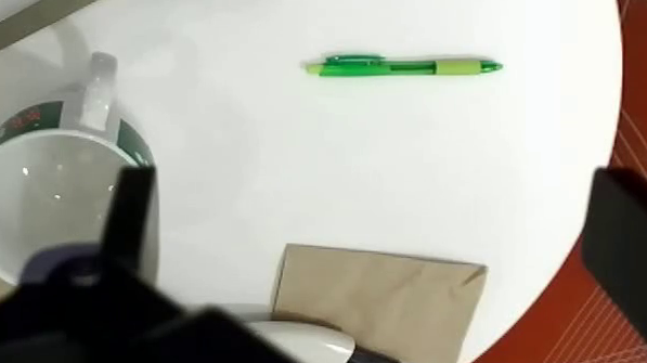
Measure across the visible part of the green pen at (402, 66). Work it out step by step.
Physical size ~ 13.8 cm
Endpoints: (306, 66), (502, 66)
Apparent size = 502 - 306 = 196 px
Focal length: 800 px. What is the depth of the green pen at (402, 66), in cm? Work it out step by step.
Depth = focal length * physical size / apparent size = 800 * 13.8 / 196 = 56.3 cm
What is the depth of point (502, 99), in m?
0.58
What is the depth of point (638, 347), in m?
1.02
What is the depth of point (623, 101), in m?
0.90
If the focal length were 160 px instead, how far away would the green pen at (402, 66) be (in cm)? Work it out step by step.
Depth = focal length * physical size / apparent size = 160 * 13.8 / 196 = 11.3 cm
